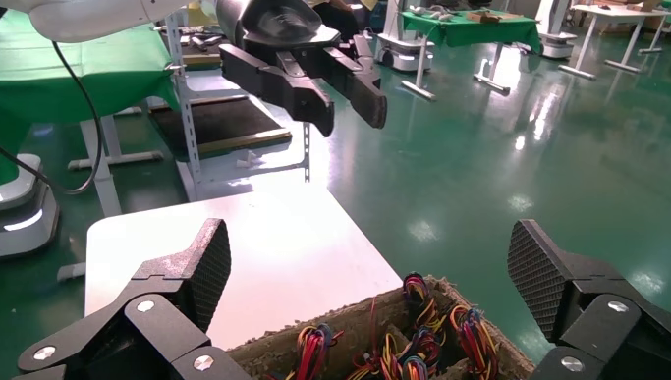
- Quick one: depth of the bundles at 414,343? Report lengths in metres. Number only.
= 0.40
- depth from camera for the surface at 70,164
Report lengths in metres. Number only.
= 2.41
- In the actual world, the surface at 26,40 is how far from the bundles at 414,343? Report lengths in metres. Number only.
= 1.86
- More than 1 m between the camera and the surface at 427,251? (Y/N)
= Y.
- Is the gap between the camera and the surface at 665,92 smaller than 6 m? (Y/N)
= Y.
- How far back from the lens is the surface at 26,40? Report lengths in metres. Number only.
= 1.61
- In terms of distance from the camera, by what margin does the surface at 488,95 exceed the surface at 472,367? Report lengths in metres. Number only.
= 3.50
